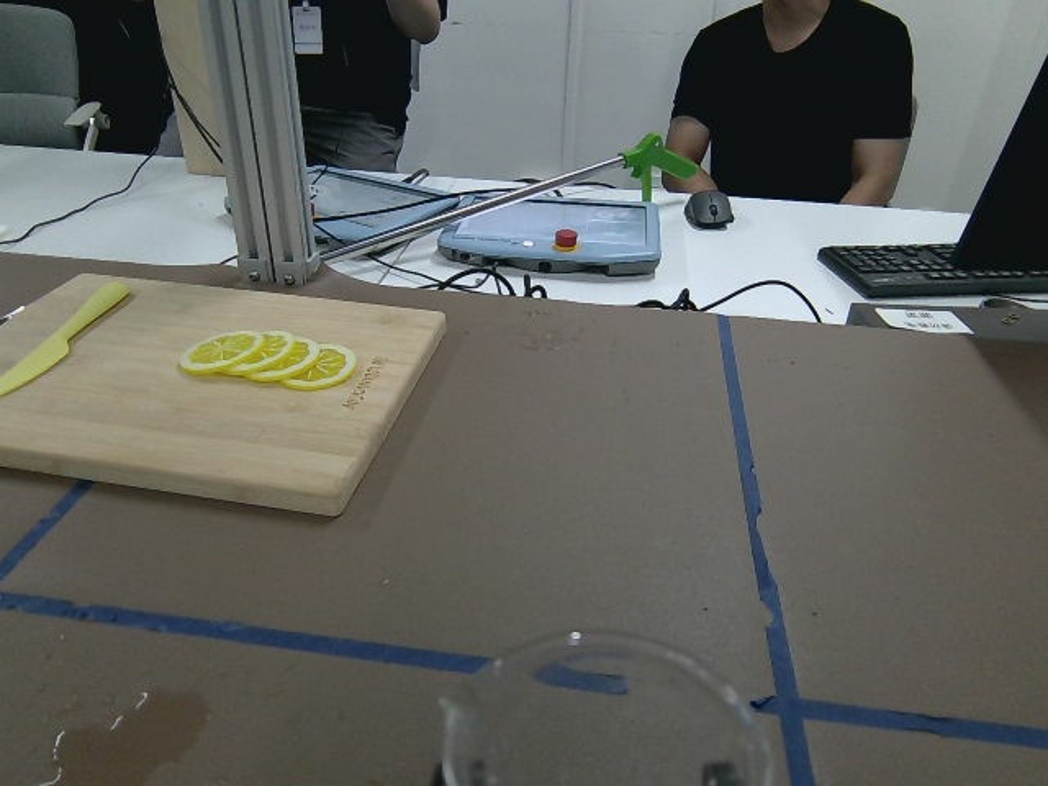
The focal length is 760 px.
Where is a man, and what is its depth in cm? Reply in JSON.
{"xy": [795, 85], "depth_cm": 149.6}
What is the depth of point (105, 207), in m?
1.154
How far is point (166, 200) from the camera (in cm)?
119.2
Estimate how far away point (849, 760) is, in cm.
31.8
